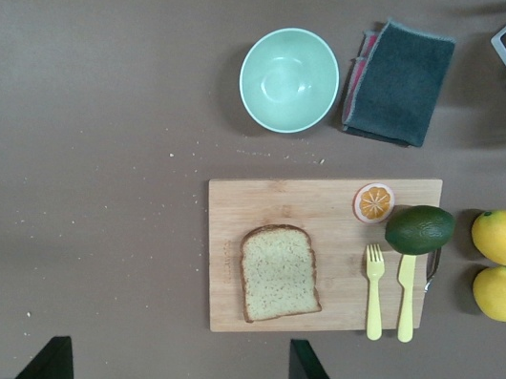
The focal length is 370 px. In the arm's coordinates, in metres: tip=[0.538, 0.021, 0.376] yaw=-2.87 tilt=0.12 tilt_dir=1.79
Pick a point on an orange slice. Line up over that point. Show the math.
Orange slice: at (374, 200)
Spot straight below the gripper: (199, 193)
Offset right in the picture ~ 0.246 m
Offset up in the picture ~ -0.008 m
Picture right, in the arm's axes = (cos(yaw), sin(yaw)) = (cos(-2.87), sin(-2.87)) = (-0.963, -0.268)
Picture up, in the arm's axes = (-sin(yaw), cos(yaw)) = (0.268, -0.963)
Move = offset right * picture right + offset up * picture up = 0.246 * (-0.963, -0.268) + (-0.008) * (0.268, -0.963) = (-0.239, -0.058) m
Target = tip + move = (0.538, 0.021) + (-0.239, -0.058) = (0.299, -0.037) m
Distance to move = sqrt((-0.239)**2 + (-0.058)**2) = 0.246 m
Lined up before moving (within 0.02 m)? 0.246 >= 0.02, so no
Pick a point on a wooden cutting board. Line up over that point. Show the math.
Wooden cutting board: at (317, 206)
Spot straight below the gripper: (199, 193)
Offset right in the picture ~ 0.166 m
Offset up in the picture ~ -0.018 m
Picture right, in the arm's axes = (cos(yaw), sin(yaw)) = (cos(-2.87), sin(-2.87)) = (-0.963, -0.268)
Picture up, in the arm's axes = (-sin(yaw), cos(yaw)) = (0.268, -0.963)
Move = offset right * picture right + offset up * picture up = 0.166 * (-0.963, -0.268) + (-0.018) * (0.268, -0.963) = (-0.165, -0.027) m
Target = tip + move = (0.538, 0.021) + (-0.165, -0.027) = (0.373, -0.006) m
Distance to move = sqrt((-0.165)**2 + (-0.027)**2) = 0.167 m
Lined up before moving (within 0.02 m)? 0.167 >= 0.02, so no
